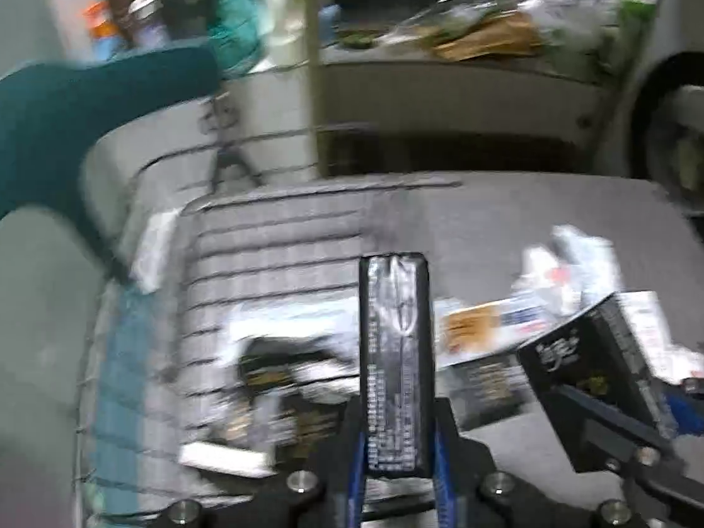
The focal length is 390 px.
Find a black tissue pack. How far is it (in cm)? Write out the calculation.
Position in the image: (396, 363)
Endpoints: (396, 253), (398, 478)
Apparent size = √((398 - 396)² + (478 - 253)²) = 225 px
Physical size ≈ 7.1 cm
Distance from the camera = focal length · physical size / apparent size = 390 · 7.1 / 225 = 12.3 cm
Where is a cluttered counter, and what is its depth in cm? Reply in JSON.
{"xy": [494, 36], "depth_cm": 78.7}
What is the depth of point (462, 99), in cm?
89.1
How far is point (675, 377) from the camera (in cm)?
31.3
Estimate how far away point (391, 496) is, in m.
0.274
